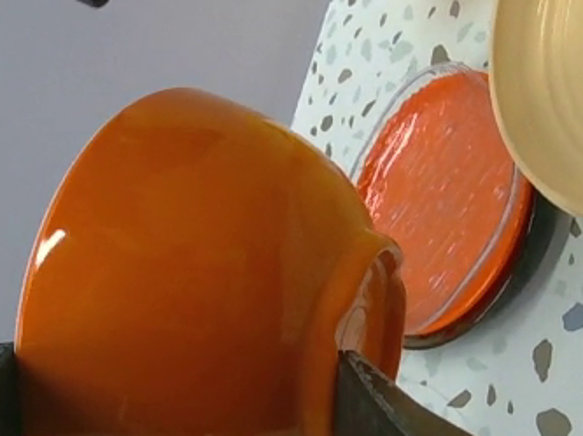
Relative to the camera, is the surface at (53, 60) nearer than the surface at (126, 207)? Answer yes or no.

No

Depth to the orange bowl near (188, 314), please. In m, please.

0.123 m

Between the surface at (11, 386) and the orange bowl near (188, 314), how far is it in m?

0.038 m

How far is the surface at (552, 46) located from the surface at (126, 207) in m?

0.247 m

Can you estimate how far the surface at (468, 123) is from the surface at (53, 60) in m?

0.368 m

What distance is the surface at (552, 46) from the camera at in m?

0.315 m

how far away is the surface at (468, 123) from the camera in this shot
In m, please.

0.385 m

